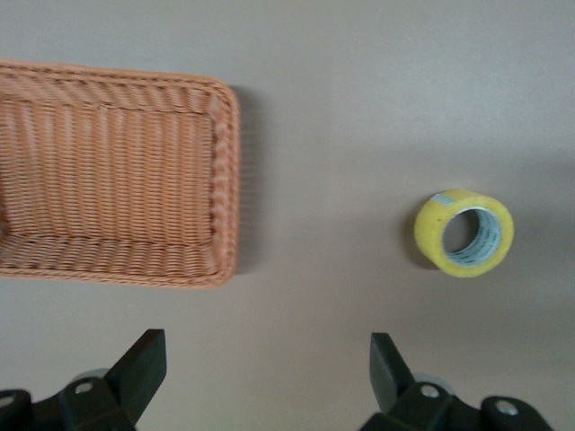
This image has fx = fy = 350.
**Teleop here, how wide is the tape near x=486, y=251 so I can set the jaws (cm)? Format: JSON**
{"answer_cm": 12.2}

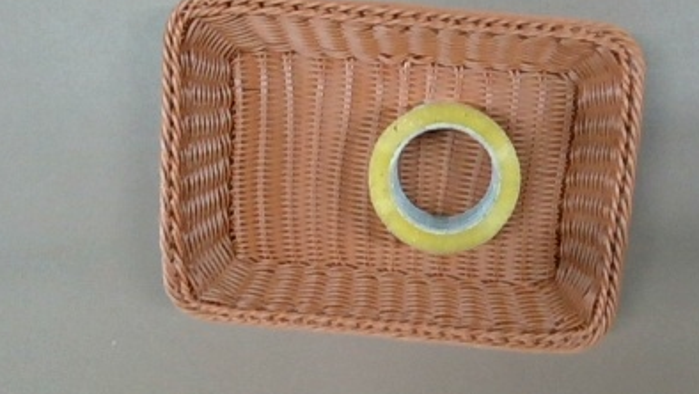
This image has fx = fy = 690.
**Teleop here, how wide is the orange basket near x=284, y=87 so I can set the jaws (cm)? Format: JSON**
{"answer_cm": 24.3}

